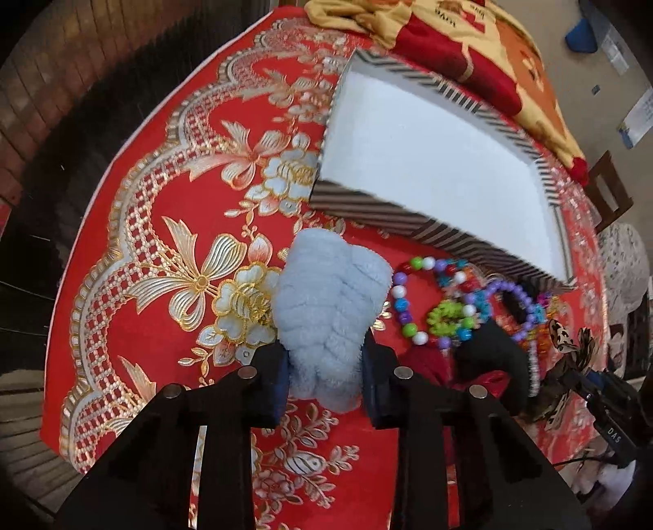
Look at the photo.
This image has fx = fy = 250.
In this picture, how far from the camera is the spot at (332, 283) in inches? Roughly is fine.
Answer: 4
Distance of the spot at (369, 261) from camera < 2 in? Yes or no?
Answer: No
From this vantage point, how far off is the spot at (335, 378) in inches? Roughly is fine.
Answer: 4
what is distance of the spot at (253, 205) to the camera
I need it in inches. Roughly is fine.
Answer: 7
Is the spot at (116, 263) at a shallower depth than the spot at (314, 338)? Yes or no?
Answer: No
How far from the camera would you say the spot at (158, 250) is in inches? Roughly is fine.
Answer: 6
Quick check: how far is the spot at (369, 261) from the spot at (158, 250) in inches? Roughly is fine.
Answer: 5
